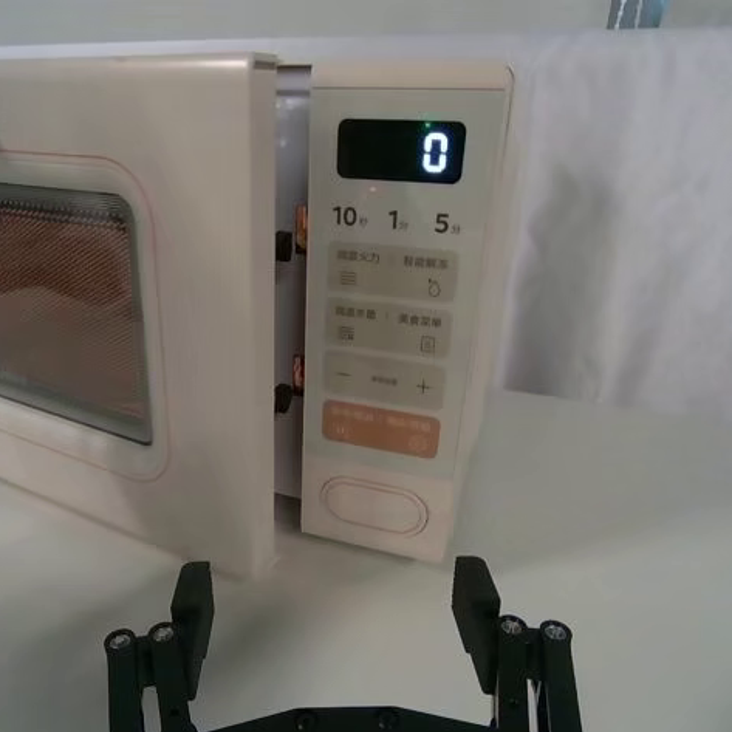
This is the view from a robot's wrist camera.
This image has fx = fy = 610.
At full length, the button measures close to 5.8 cm.
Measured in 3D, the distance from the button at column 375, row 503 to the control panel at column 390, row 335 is 9.5 cm.
